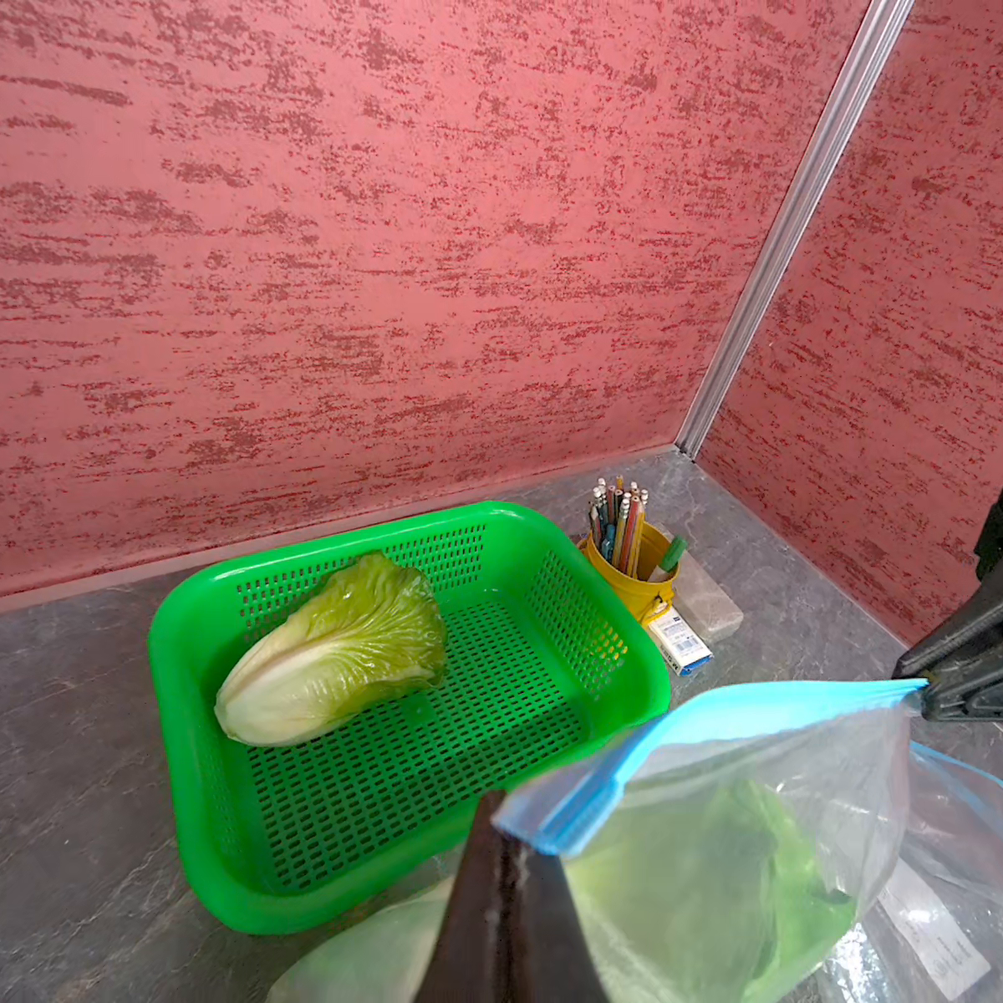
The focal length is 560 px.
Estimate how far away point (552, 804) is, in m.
0.088
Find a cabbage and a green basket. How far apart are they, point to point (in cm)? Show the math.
Cabbage: pixel (356, 649), depth ≈ 44.2 cm
Green basket: pixel (306, 823), depth ≈ 42.0 cm
Difference in the image plane ≈ 12.0 cm
Depth difference = 44.2 − 42.0 = 2.2 cm
Total distance = √(difference in the image plane² + depth difference²) = √(12.0² + 2.2²) = 12.2 cm
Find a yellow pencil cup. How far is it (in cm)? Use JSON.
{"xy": [640, 593], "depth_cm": 54.8}
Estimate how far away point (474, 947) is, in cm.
6.4
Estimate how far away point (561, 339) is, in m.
0.716
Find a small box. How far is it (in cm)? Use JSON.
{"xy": [684, 653], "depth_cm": 62.2}
